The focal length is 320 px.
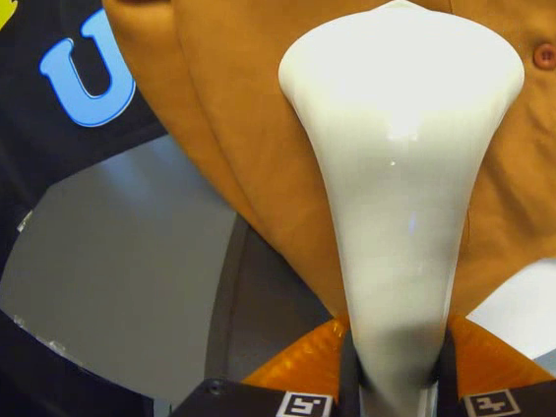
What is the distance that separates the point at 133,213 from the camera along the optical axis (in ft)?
0.891

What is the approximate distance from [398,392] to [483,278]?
172 millimetres

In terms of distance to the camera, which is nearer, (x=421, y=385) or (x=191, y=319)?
(x=421, y=385)

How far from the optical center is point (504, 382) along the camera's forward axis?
6.6 cm

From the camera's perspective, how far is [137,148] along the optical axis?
37.7cm

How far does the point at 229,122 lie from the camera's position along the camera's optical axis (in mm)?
167

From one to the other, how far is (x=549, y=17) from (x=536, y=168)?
106mm

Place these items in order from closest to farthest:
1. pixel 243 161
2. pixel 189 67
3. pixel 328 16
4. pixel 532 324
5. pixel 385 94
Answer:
pixel 385 94 < pixel 328 16 < pixel 189 67 < pixel 243 161 < pixel 532 324

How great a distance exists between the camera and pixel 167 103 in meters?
0.169

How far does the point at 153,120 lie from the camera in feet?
2.499

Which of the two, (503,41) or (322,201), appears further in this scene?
(322,201)

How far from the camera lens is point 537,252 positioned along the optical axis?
194 millimetres

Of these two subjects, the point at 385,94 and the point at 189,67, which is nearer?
the point at 385,94

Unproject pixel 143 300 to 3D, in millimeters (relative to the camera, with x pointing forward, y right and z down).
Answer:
(196, -96, 69)

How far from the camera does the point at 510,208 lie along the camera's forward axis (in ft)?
0.552

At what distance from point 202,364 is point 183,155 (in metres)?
0.214

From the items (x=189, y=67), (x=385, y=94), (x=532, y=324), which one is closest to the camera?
(x=385, y=94)

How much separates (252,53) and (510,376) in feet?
0.604

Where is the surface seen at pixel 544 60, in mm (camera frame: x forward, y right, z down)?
(104, 129, -88)

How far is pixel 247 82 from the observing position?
151 millimetres

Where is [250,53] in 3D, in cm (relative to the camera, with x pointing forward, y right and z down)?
(14.2, -1.9, -8.4)

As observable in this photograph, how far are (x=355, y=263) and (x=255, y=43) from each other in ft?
0.401

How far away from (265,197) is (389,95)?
0.354 feet
